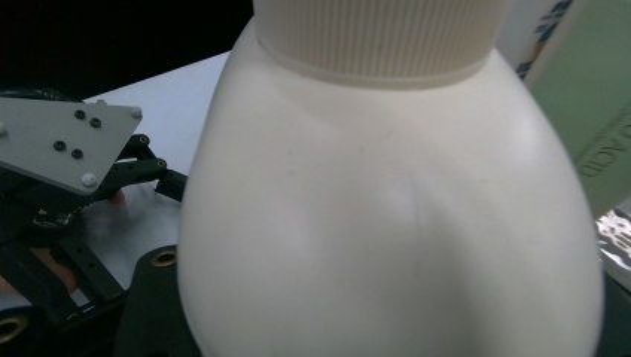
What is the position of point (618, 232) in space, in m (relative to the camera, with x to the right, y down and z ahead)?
(0.252, 0.046, 0.267)

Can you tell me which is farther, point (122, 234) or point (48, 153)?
point (122, 234)

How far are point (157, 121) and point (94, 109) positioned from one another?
0.186 metres

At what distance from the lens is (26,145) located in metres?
0.141

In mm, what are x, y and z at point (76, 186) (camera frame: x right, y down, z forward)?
(-110, 4, 148)

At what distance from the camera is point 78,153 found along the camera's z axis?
6.02 inches

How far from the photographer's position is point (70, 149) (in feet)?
0.497

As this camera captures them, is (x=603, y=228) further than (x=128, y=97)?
No

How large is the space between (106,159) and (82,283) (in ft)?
0.246

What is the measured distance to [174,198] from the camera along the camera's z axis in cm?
26.1

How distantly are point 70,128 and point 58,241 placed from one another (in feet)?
0.223

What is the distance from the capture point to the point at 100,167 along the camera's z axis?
157 mm

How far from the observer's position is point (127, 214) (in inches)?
10.63

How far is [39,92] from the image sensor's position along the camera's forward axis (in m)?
0.166

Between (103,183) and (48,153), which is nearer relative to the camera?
(48,153)

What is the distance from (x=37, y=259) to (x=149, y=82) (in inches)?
10.54

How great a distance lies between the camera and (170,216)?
27.0 centimetres

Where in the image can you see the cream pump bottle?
[387,216]
